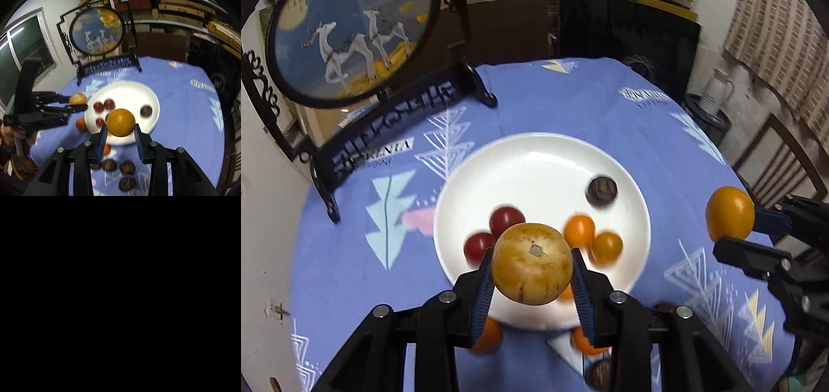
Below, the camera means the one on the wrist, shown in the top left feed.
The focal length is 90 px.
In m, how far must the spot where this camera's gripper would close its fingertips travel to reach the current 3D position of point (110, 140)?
0.14

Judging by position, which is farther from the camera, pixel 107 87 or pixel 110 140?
pixel 107 87

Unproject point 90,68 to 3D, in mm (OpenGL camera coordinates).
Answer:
(-190, 212, -527)

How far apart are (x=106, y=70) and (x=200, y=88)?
540 millimetres

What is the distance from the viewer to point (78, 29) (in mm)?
337

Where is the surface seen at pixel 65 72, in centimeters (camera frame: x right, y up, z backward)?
(-87.2, 46.6, -121.5)

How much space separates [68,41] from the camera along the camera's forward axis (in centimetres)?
37.8

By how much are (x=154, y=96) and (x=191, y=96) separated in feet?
0.56

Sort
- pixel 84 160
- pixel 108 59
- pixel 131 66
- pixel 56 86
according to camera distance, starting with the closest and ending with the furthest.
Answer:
pixel 84 160 → pixel 108 59 → pixel 131 66 → pixel 56 86

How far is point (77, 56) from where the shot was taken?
4.191 feet

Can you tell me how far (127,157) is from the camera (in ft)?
0.72

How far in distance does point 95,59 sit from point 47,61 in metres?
0.81

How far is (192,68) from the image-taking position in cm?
43.3

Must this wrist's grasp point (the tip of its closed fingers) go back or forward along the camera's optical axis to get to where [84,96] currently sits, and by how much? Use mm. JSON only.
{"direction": "forward", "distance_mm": 61}

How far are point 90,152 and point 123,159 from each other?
0.19 meters

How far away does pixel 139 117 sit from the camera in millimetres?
294

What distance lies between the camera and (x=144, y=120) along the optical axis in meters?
0.28

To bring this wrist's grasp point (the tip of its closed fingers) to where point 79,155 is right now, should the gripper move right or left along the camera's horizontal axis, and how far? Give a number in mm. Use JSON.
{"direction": "left", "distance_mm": 33}

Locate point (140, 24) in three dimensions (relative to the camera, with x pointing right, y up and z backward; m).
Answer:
(0.240, 0.987, -0.834)

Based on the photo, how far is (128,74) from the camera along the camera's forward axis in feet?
1.60

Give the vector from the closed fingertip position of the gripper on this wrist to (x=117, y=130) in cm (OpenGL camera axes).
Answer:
(-0.5, 0.5, 2.6)

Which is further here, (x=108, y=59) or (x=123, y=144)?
(x=108, y=59)

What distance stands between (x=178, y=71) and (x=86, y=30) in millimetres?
549

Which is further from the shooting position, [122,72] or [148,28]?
[148,28]

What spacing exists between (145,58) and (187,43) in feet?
2.27

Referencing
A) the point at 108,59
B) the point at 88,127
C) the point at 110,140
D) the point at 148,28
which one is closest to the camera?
the point at 110,140

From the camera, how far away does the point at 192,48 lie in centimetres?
65.8
